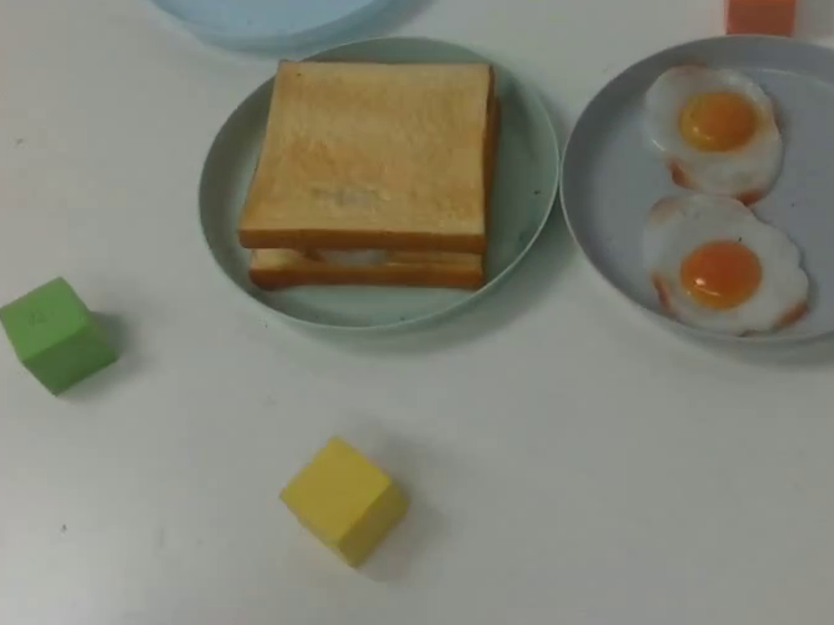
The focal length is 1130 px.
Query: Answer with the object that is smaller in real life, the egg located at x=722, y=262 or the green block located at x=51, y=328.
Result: green block
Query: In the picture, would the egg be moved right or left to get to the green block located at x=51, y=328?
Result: left
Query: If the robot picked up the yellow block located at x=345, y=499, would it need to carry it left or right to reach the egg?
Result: right
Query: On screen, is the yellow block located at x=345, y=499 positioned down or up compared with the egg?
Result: down
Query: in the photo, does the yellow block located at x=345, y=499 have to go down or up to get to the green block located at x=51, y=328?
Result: up
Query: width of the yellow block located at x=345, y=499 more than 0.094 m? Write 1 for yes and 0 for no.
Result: 0
